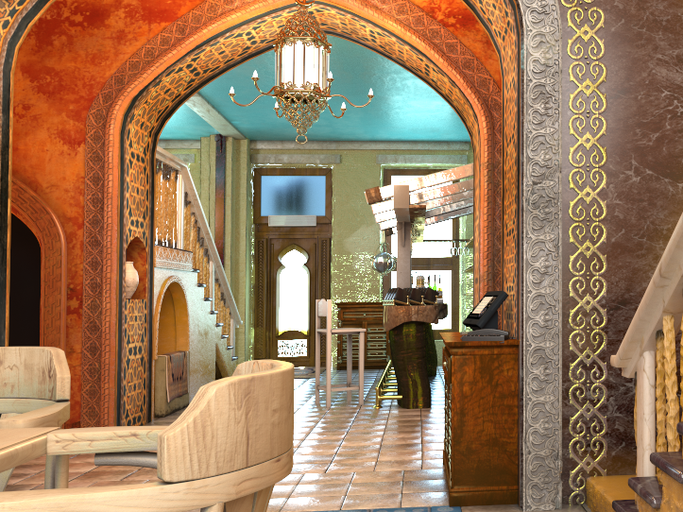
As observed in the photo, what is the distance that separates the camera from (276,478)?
5.21 ft

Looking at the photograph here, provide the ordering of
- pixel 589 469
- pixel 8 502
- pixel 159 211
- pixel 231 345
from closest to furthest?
pixel 8 502 → pixel 589 469 → pixel 159 211 → pixel 231 345

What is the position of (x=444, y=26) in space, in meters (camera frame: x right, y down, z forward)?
(1.03, -2.35, 8.29)

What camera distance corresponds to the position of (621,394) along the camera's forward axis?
4.83 meters

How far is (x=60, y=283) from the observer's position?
27.8ft

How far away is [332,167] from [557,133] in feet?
37.8

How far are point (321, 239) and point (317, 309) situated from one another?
19.2ft

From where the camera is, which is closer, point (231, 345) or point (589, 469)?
point (589, 469)

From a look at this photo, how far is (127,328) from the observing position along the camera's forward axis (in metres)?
8.75

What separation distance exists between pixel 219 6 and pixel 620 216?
515 cm

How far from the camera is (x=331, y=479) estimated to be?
5968 mm

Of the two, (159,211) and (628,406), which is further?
(159,211)

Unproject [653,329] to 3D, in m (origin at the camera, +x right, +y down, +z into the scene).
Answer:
(1.45, 0.34, 3.56)

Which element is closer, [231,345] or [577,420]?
[577,420]

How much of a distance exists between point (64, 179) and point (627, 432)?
610 centimetres

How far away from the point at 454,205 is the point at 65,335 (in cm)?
645

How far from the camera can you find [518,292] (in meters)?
5.02

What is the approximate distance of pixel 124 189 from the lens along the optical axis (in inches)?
342

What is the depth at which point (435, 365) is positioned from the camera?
13582mm

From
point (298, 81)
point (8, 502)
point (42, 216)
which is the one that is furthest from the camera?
point (42, 216)

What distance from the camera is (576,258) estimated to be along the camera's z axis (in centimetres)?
491

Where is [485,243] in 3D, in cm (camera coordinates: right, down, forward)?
(145, -13, 805)

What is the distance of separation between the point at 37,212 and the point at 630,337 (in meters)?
6.47
